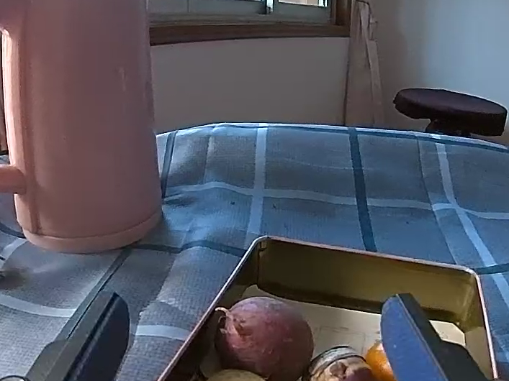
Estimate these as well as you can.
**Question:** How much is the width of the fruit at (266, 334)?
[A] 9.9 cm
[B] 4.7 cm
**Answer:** B

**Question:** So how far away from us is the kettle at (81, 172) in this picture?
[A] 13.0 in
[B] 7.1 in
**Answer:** A

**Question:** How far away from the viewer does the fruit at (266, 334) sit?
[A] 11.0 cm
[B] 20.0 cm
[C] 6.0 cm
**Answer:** B

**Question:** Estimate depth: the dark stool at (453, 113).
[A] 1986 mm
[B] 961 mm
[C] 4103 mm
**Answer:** A

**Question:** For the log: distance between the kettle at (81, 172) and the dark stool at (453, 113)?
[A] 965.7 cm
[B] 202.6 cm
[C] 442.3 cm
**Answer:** B

